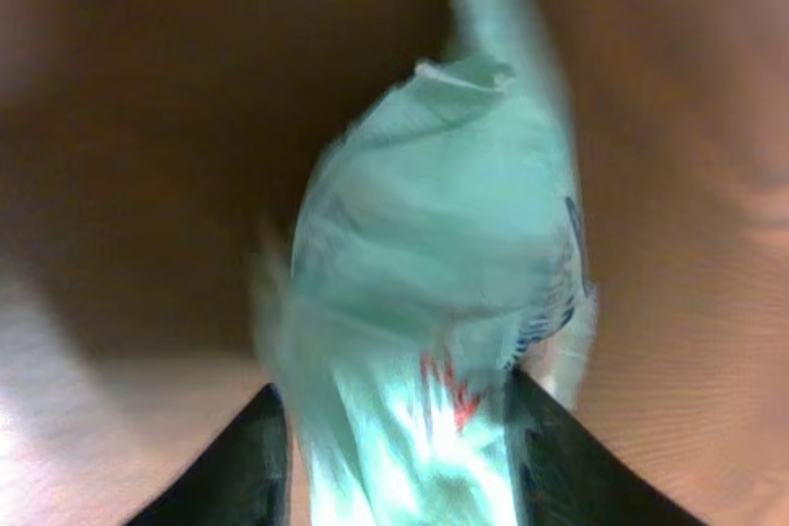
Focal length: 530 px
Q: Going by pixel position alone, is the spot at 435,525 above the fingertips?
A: no
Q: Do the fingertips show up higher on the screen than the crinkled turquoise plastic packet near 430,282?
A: no
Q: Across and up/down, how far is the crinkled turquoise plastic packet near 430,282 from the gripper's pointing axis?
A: 0.008 m to the right; 0.025 m up
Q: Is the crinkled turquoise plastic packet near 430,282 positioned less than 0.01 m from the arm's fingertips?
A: no
